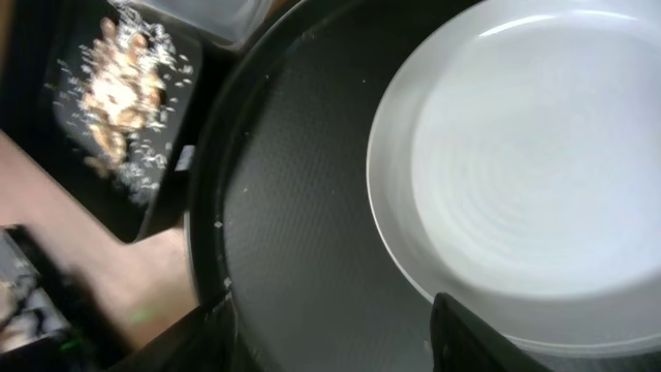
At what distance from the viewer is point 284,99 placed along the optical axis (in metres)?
0.26

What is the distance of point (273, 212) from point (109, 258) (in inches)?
8.63

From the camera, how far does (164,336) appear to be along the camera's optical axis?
0.219 ft

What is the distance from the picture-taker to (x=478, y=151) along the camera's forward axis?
0.651 ft

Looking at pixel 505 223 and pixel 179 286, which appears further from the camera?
pixel 179 286

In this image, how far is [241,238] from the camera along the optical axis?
10.93 inches

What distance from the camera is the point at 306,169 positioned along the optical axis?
250mm

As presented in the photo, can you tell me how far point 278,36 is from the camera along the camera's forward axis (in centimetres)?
24.3

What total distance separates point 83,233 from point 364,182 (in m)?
0.34

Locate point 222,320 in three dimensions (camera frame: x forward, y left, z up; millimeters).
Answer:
(86, 27, -35)

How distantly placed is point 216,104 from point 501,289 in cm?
23.5

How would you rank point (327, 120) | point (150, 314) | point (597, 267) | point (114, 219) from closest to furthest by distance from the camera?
point (597, 267), point (327, 120), point (114, 219), point (150, 314)

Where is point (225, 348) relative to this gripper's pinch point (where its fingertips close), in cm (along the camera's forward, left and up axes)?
(-0.7, 2.7, -0.8)

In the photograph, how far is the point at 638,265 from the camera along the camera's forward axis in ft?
0.55

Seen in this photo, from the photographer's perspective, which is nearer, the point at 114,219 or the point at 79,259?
the point at 114,219

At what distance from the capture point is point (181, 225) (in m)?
0.31

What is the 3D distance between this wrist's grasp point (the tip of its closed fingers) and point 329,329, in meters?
0.17

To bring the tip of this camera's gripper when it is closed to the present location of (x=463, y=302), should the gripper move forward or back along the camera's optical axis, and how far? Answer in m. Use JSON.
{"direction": "forward", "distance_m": 0.102}

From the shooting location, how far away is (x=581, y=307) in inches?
6.94

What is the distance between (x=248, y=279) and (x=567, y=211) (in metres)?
0.23

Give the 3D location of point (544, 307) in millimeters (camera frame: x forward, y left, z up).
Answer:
(184, -120, -68)

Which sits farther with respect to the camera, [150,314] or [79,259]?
[79,259]

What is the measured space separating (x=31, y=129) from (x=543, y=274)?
0.51 meters

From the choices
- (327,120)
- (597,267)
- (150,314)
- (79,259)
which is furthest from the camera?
(79,259)

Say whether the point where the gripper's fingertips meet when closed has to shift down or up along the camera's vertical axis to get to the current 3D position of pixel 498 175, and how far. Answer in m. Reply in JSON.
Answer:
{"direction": "up", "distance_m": 0.041}

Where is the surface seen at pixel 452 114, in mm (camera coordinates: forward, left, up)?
(204, -76, 43)

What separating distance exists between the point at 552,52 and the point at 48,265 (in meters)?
0.53
